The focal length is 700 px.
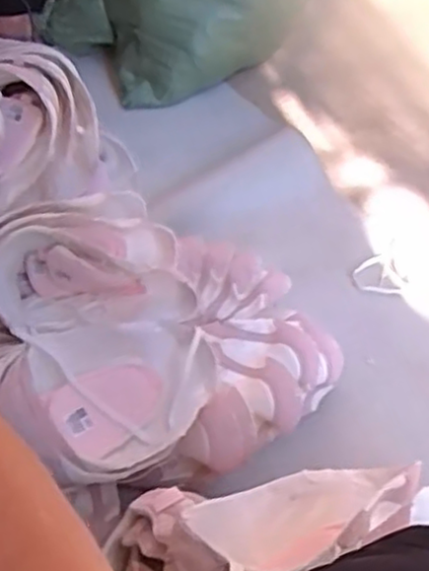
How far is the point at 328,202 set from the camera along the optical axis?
1.103 meters

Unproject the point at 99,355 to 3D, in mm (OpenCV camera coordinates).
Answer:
(-119, 72, 737)

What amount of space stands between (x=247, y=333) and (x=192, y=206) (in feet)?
1.107

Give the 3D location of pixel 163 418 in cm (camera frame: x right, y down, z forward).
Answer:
(-5.0, 13.3, 70.7)

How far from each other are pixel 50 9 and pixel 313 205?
62.1 cm

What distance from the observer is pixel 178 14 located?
114.6 centimetres

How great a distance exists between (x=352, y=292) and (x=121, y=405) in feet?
1.393

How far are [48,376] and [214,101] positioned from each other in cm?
71.4

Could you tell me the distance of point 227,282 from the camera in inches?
33.97

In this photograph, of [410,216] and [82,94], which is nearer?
[82,94]

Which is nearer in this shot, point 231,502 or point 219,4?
point 231,502

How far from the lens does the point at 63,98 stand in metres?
0.930

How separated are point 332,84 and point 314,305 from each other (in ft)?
1.629

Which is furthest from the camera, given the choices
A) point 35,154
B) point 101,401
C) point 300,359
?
point 35,154

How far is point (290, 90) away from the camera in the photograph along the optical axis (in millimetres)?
1263

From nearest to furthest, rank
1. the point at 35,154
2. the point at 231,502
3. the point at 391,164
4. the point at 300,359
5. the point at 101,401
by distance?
1. the point at 231,502
2. the point at 101,401
3. the point at 300,359
4. the point at 35,154
5. the point at 391,164

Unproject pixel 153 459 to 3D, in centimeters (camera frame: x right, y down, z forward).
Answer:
(-5.8, 16.9, 69.1)

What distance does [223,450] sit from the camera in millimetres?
730

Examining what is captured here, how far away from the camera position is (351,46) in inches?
53.43

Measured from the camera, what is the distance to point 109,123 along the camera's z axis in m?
1.265

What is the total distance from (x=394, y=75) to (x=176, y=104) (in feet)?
1.362

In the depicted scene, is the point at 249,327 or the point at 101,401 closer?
the point at 101,401

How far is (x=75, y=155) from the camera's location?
947mm
